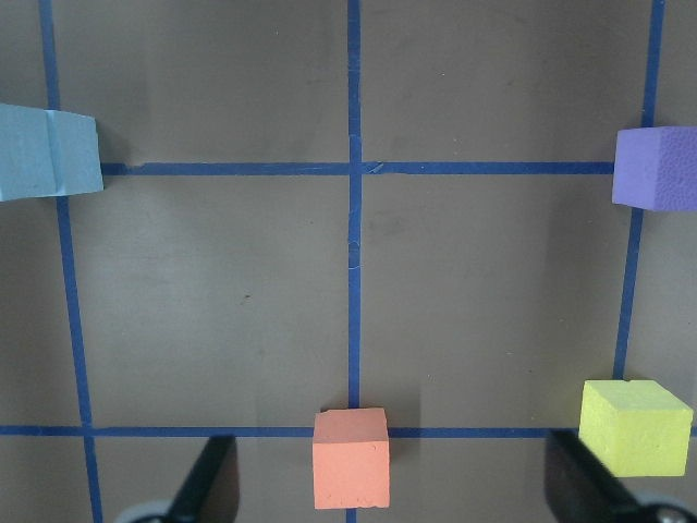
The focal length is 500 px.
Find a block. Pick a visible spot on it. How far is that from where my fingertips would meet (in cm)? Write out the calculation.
Where the fingertips would meet: pixel (389, 447), depth ≈ 16.0 cm
Block: pixel (350, 440), depth ≈ 40.4 cm
Ahead = object depth - fingertip depth = 40.4 - 16.0 = 24.4 cm
Right of the fingertips ≈ -1.5 cm
Down from the fingertips ≈ 8.6 cm
Total distance = sqrt(ahead^2 + right^2 + down^2) = sqrt(24.4^2 + (-1.5)^2 + 8.6^2) = 25.9 cm
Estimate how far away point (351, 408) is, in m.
0.459
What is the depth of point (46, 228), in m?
0.428
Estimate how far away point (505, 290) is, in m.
0.437
